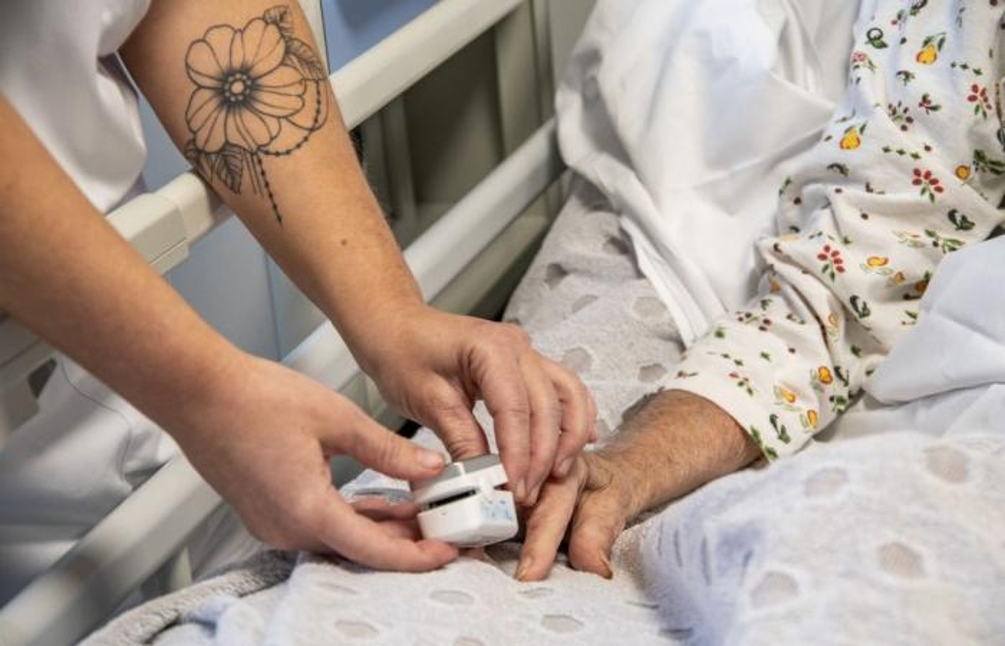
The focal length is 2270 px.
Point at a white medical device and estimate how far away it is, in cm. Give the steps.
Position in the image: (467, 504)
Edges: (415, 503), (513, 504)
Span in the image = √((513 − 415)² + (504 − 503)²) = 98 px
True span ≈ 4.4 cm
Depth = focal length × true span ÷ span in the image = 2270 × 4.4 ÷ 98 = 101.9 cm
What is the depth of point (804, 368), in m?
1.29
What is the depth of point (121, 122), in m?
1.09
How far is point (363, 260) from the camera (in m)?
1.12
